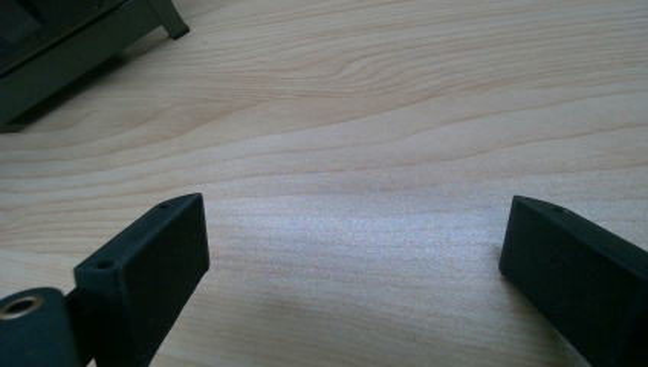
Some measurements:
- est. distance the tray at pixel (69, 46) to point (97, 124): 37mm
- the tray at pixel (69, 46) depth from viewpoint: 148mm
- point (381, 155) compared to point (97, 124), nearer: point (381, 155)
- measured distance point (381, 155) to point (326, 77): 45mm
